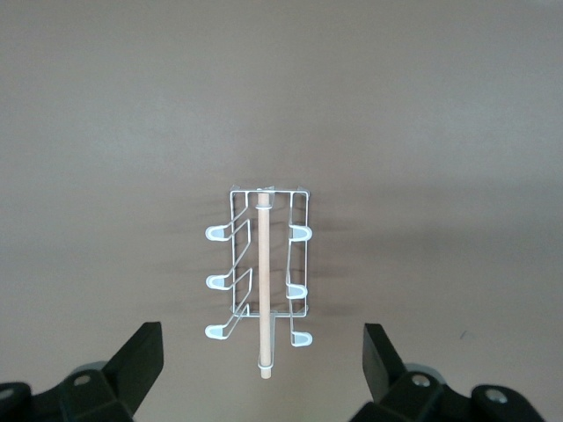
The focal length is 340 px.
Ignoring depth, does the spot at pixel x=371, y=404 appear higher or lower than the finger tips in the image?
The spot at pixel x=371, y=404 is lower in the image.
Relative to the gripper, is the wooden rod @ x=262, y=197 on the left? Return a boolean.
True
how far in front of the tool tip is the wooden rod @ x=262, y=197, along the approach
About 256mm along the axis.
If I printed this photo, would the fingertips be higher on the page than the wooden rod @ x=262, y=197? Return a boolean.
False.
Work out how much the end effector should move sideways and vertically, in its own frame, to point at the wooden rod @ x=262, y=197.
It's 16mm left and 61mm up.
